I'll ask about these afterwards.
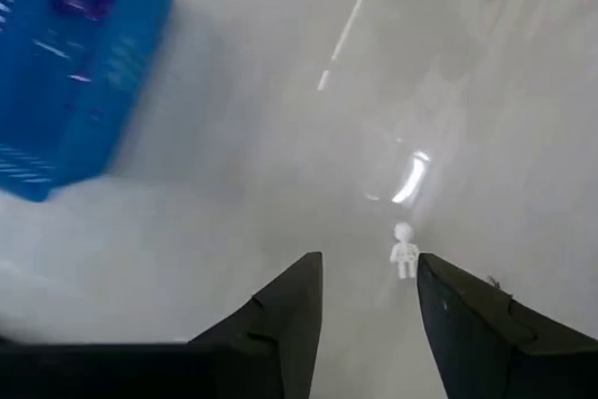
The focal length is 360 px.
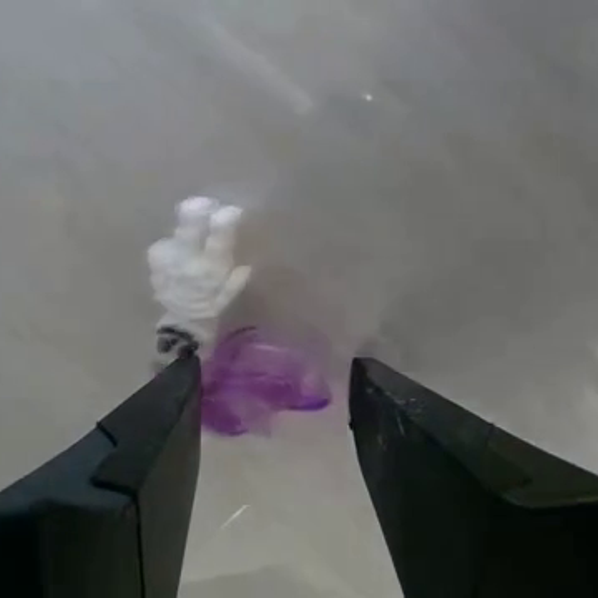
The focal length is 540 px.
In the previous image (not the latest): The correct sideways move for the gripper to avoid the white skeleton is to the left.
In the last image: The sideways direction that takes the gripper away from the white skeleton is right.
